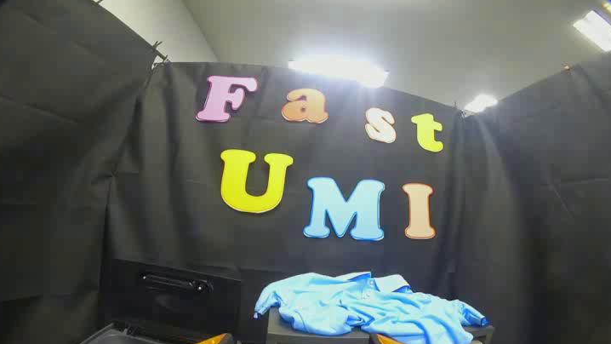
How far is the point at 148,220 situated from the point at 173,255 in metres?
0.20

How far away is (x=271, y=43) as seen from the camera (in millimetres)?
2761

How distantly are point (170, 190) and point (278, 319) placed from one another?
955 millimetres

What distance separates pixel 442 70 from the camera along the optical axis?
284.0 cm

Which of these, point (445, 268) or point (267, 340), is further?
point (445, 268)

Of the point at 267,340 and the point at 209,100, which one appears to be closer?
the point at 267,340

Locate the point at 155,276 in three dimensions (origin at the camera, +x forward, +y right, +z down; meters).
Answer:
(0.565, -0.373, 0.271)

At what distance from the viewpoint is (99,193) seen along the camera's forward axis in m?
0.93

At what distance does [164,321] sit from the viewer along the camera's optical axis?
537 mm

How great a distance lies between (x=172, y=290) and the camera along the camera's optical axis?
1.841ft

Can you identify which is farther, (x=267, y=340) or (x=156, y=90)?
(x=156, y=90)

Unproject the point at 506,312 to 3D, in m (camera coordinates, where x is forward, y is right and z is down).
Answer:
(0.756, 0.815, 0.581)

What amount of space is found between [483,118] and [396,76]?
2127mm

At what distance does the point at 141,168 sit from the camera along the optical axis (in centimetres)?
108.7

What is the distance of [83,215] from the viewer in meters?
0.82

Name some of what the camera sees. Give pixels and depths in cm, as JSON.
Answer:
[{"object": "light blue shirt", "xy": [372, 310], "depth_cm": 38.3}]

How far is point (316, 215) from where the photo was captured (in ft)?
4.01

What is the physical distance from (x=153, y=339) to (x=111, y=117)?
105.1 cm
